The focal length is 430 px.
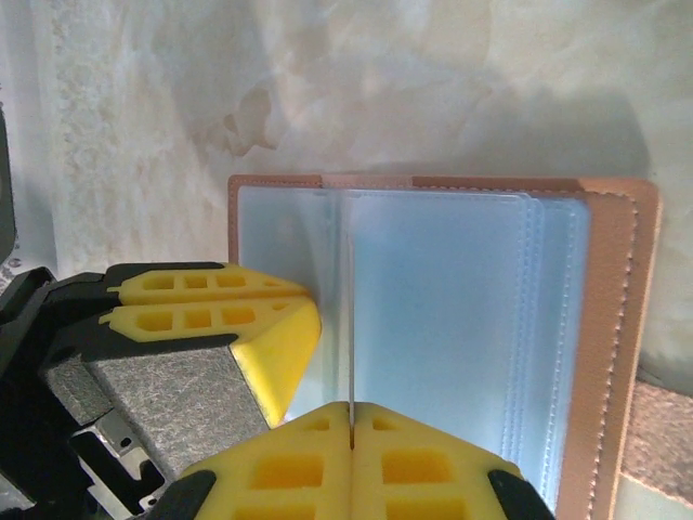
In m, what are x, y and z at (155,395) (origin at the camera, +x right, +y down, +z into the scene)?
(-0.051, 0.035, 0.113)

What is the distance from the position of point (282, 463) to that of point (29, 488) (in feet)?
0.229

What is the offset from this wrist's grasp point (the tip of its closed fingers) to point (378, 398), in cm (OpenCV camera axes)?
(0.9, 0.6, 4.0)

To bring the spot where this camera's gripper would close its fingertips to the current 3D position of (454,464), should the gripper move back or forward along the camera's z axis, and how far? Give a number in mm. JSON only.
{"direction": "back", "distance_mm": 28}

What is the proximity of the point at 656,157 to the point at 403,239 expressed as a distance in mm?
60

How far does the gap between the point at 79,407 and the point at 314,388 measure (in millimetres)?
76

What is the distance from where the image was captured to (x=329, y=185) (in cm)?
15.2

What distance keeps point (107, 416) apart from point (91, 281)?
4.6 cm

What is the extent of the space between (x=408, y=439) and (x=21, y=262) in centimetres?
71.0

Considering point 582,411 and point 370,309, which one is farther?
point 370,309

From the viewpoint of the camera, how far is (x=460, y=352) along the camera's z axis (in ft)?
0.360

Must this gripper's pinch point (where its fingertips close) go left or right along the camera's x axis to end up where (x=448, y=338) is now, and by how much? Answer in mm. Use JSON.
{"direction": "right", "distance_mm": 26}

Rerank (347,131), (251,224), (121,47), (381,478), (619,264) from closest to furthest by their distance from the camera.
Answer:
(381,478) → (619,264) → (347,131) → (251,224) → (121,47)

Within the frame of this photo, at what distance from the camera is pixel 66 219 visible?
1.659 ft

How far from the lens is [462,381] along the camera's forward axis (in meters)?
0.110

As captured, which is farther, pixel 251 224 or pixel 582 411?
pixel 251 224

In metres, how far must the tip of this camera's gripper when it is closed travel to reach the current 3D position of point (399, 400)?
0.037

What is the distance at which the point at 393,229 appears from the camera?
0.122 m

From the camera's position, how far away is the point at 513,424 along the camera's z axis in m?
0.102

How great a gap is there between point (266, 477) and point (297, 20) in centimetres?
15.2

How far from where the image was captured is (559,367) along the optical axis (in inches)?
3.68

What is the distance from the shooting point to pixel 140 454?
0.129 metres

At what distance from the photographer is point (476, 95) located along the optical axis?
0.354 ft

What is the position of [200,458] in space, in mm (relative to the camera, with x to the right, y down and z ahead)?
(-44, 58, 126)

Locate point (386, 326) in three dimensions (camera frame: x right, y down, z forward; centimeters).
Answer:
(1.2, 1.8, 12.7)

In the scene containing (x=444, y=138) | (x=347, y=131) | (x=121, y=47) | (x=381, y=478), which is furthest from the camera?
(x=121, y=47)

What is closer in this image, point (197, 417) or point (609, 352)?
point (609, 352)
